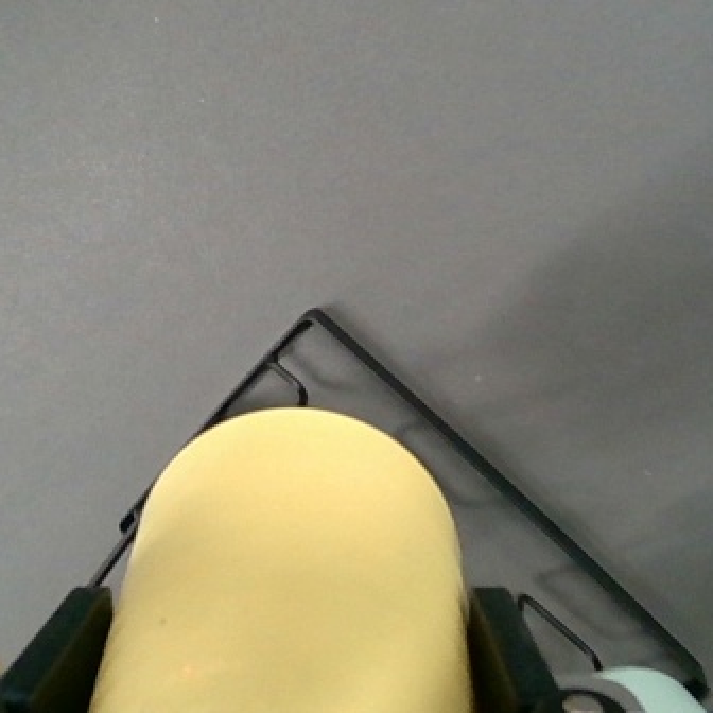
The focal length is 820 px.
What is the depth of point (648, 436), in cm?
31.8
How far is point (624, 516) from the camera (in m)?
0.329
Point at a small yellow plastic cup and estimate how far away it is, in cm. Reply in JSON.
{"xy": [281, 627], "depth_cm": 11.8}
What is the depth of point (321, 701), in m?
0.110
